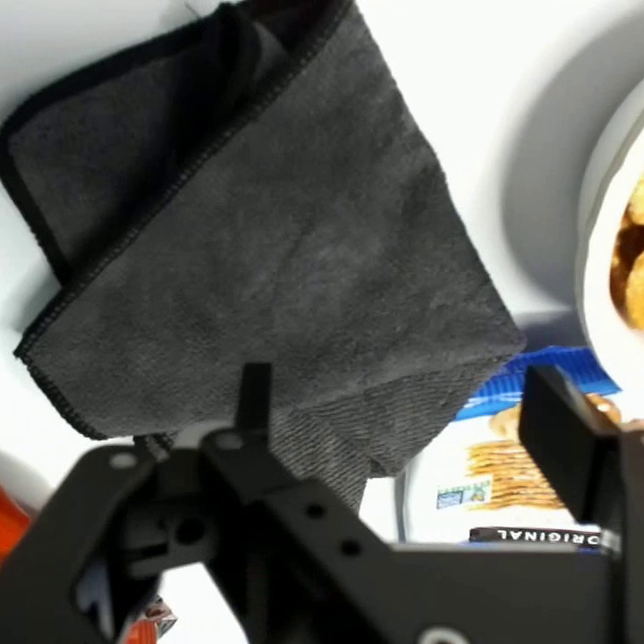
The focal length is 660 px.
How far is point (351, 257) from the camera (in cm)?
23.2
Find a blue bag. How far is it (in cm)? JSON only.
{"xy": [494, 461], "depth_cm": 27.5}
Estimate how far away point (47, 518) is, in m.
0.099
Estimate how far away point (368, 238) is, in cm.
23.0
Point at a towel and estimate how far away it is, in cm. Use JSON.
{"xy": [270, 259], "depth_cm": 22.9}
